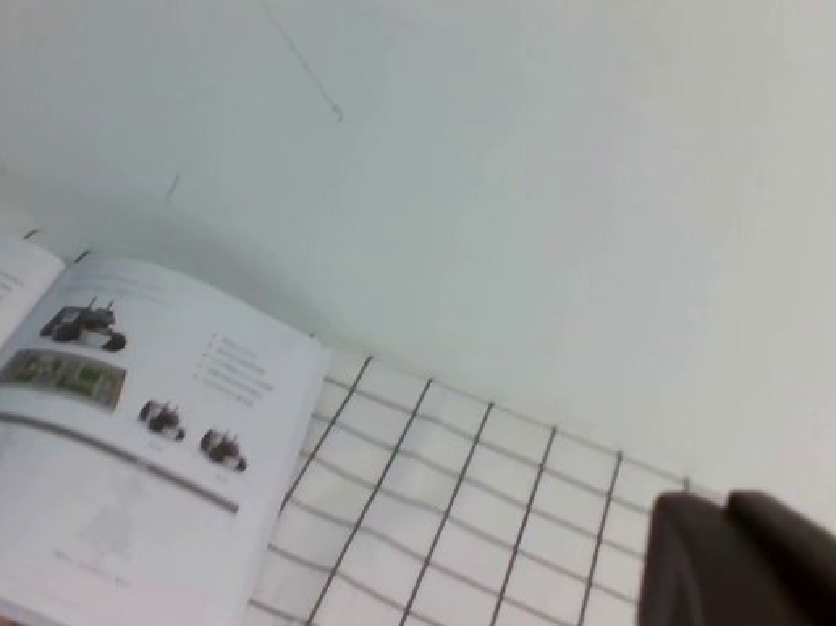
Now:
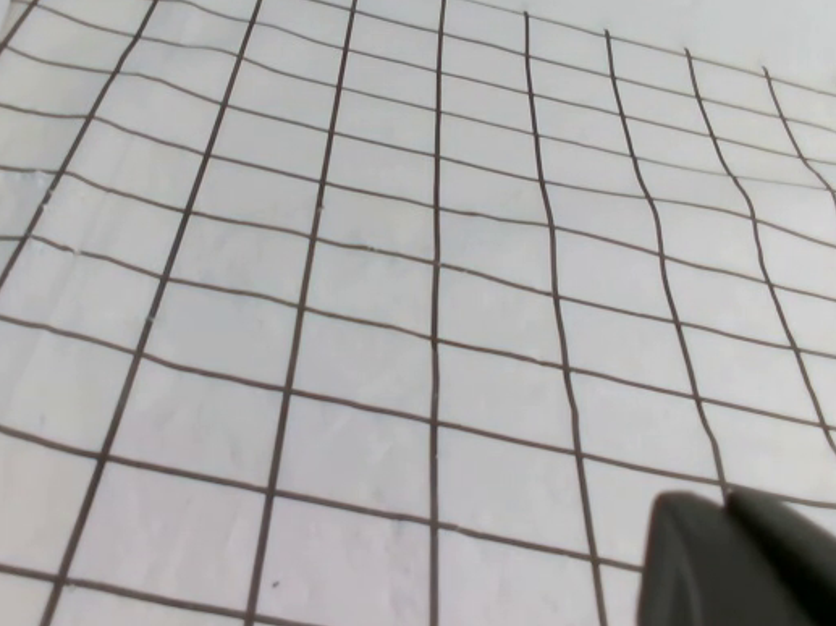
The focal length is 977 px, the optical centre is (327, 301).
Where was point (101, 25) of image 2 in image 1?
[354, 475]
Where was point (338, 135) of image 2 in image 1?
[506, 600]
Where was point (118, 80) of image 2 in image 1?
[358, 534]
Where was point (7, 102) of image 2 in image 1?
[284, 549]
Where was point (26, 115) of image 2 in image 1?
[294, 565]
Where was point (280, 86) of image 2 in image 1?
[470, 546]
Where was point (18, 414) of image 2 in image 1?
out of view
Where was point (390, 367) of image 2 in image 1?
out of view
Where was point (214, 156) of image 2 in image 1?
[411, 613]
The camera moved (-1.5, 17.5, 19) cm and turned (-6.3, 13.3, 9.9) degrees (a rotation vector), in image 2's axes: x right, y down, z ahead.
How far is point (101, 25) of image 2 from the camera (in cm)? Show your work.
Match in image 1: (354, 475)
Lens distortion: small
Without the rotation = (354, 475) rotated by (6.3, -13.3, -9.9) degrees = (147, 380)
Disparity in y = 380 - 25 = 355 px
Pixels from centre = 380 - 301 = 79 px
Depth = (focal length * move down - pixels from centre * move ahead) / disparity = (977 * 17.5 - 79 * 19) / 355 = (17097.5 - 1501) / 355 = 15596.5 / 355 = 43.9 cm
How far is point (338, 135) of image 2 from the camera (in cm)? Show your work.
Match in image 1: (506, 600)
Lens distortion: small
Without the rotation = (506, 600) rotated by (6.3, -13.3, -9.9) degrees = (314, 467)
Disparity in y = 467 - 135 = 332 px
Pixels from centre = 467 - 301 = 166 px
Depth = (focal length * move down - pixels from centre * move ahead) / disparity = (977 * 17.5 - 166 * 19) / 332 = (17097.5 - 3154) / 332 = 13943.5 / 332 = 42.0 cm
